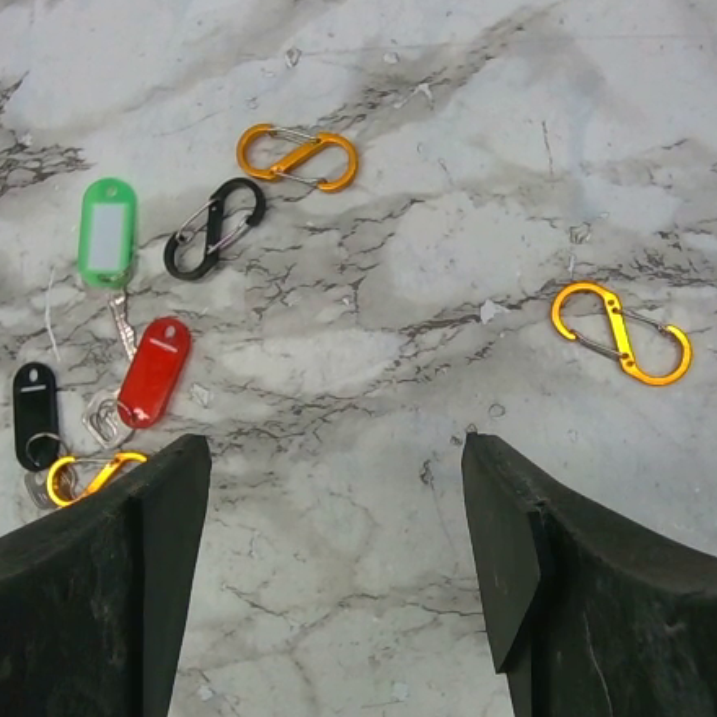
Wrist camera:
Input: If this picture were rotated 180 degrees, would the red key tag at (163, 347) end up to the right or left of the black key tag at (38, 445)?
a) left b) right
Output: a
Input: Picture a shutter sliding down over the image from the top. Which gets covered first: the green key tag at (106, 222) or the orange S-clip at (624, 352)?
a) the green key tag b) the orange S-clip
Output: a
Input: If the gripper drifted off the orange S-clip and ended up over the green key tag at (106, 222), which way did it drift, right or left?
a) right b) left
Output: b
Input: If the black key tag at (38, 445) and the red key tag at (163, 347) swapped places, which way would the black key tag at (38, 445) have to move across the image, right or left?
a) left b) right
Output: b
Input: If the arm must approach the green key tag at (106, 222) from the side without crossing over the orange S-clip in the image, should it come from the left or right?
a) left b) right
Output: a
